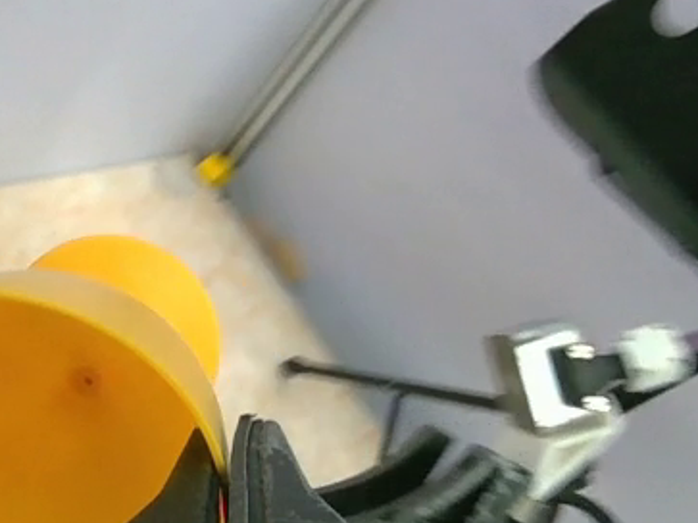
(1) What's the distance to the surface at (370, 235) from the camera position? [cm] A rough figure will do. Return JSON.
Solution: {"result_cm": 93}
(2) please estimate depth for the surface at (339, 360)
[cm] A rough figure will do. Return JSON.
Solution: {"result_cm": 99}
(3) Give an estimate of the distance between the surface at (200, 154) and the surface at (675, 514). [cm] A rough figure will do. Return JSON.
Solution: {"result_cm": 63}
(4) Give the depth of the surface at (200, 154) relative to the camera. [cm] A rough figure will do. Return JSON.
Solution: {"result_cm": 98}
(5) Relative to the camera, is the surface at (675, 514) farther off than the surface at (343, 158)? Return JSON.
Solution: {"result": false}
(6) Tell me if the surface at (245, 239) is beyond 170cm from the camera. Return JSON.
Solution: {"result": false}
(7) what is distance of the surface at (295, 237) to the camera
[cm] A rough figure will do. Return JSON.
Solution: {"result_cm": 99}
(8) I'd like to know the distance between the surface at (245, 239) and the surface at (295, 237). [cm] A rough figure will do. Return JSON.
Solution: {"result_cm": 7}
